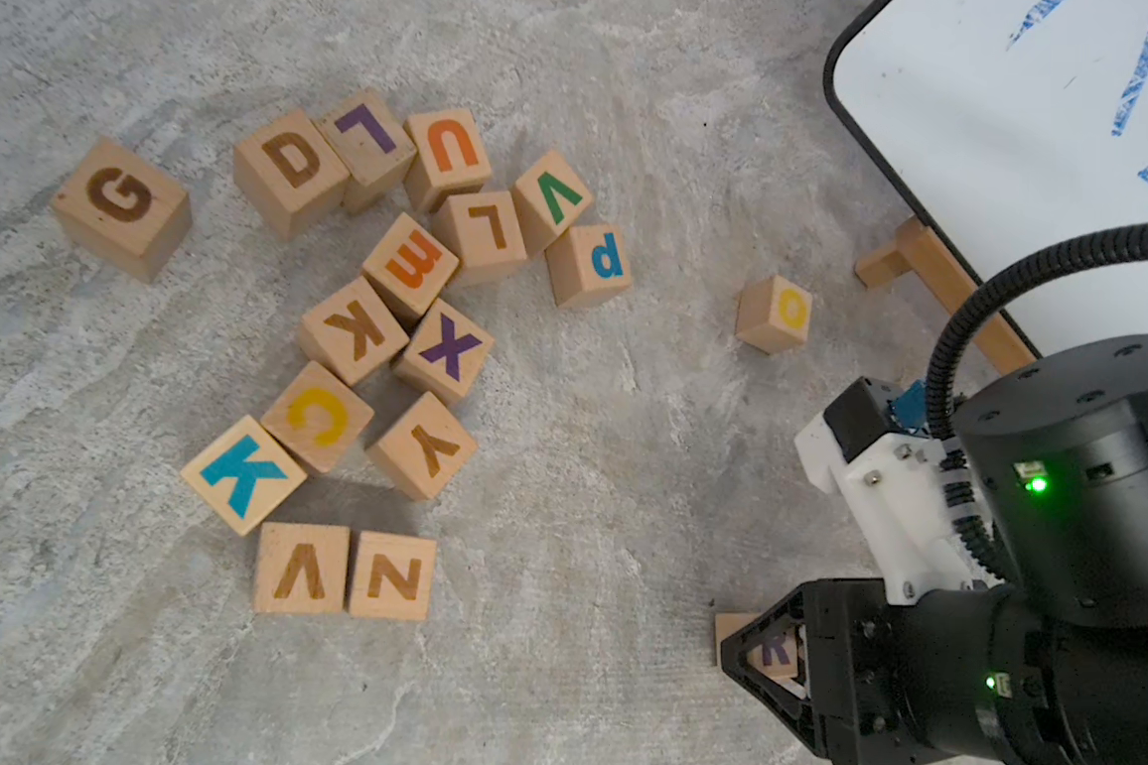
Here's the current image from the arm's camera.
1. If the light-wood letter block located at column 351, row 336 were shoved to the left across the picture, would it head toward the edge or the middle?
the edge
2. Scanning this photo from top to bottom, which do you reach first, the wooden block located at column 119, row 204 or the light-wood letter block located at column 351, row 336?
the wooden block
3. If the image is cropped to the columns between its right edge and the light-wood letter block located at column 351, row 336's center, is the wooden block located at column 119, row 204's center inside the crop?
no
